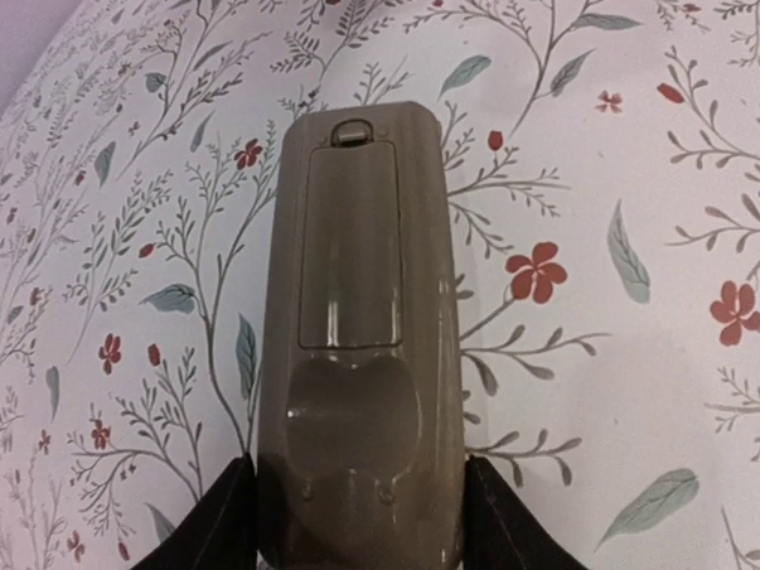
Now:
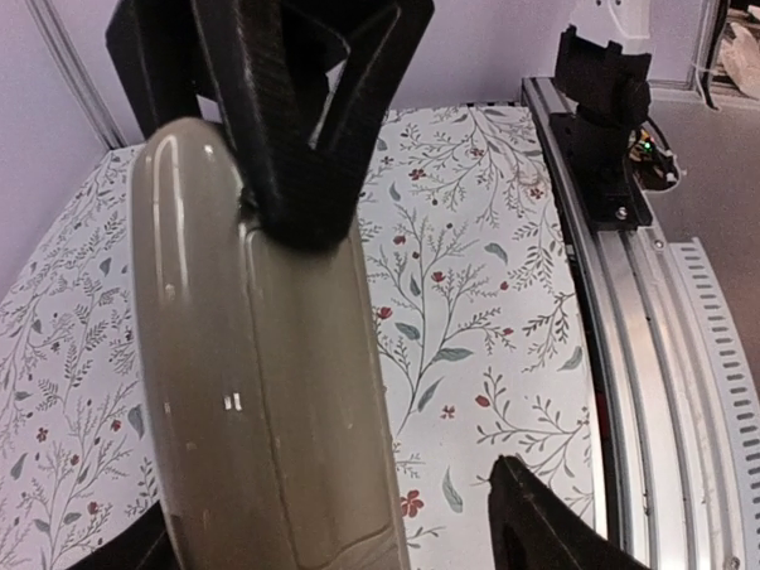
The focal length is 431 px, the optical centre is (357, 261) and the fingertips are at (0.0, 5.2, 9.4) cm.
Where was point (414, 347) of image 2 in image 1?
[537, 9]
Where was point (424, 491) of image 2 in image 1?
[568, 246]
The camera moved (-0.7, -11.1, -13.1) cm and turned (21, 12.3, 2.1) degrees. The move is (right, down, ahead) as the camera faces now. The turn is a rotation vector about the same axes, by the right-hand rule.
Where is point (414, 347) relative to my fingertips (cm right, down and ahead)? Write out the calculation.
Match in image 1: (537, 9)
Lens distortion: too large to triangulate
Depth ≈ 32.2 cm
Right of the camera = (x − centre x) × depth / focal length = (414 − 357) × 32.2 / 431 = 4.3 cm
Down from the camera = (y − centre y) × depth / focal length = (347 − 261) × 32.2 / 431 = 6.4 cm
Offset = (right, down, depth) − fingertips = (4.3, 6.4, 32.2) − (0.0, 5.2, 9.4) = (4.3, 1.2, 22.8) cm
Is that point where the fingertips would close? no
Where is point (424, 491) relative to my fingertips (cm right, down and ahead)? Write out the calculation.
Match in image 1: (568, 246)
Lens distortion: too large to triangulate
Depth ≈ 25.0 cm
Right of the camera ≈ 4.3 cm
Down from the camera ≈ 14.8 cm
Offset = (right, down, depth) − fingertips = (4.3, 14.8, 25.0) − (0.0, 5.2, 9.4) = (4.3, 9.6, 15.6) cm
Is that point where the fingertips would close? no
